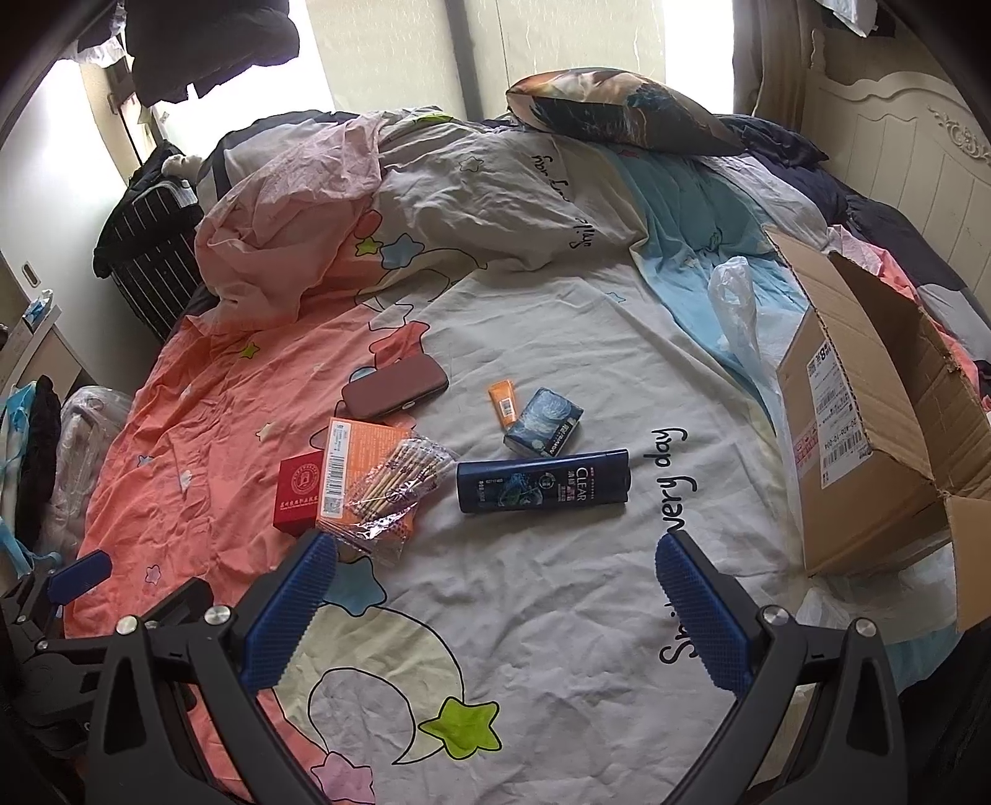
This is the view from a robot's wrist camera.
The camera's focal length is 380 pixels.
- the dark blue shampoo bottle estimated length: 5.3 inches
- the maroon case or the dark blue shampoo bottle nearer camera: the dark blue shampoo bottle
- gripper opening for the dark blue shampoo bottle: 1.6 inches
